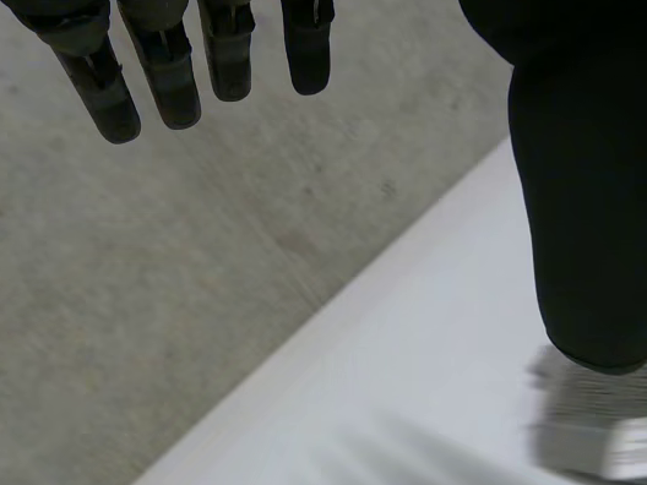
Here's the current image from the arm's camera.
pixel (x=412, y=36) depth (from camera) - 74 centimetres
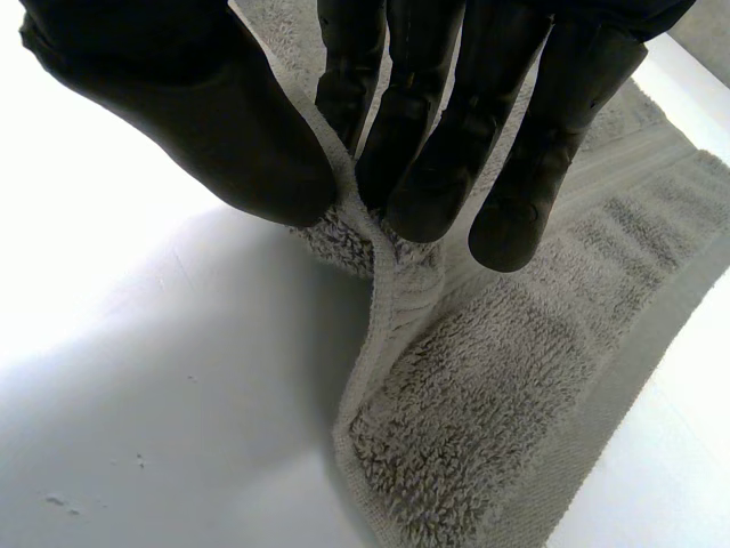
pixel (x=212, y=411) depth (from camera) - 16 centimetres
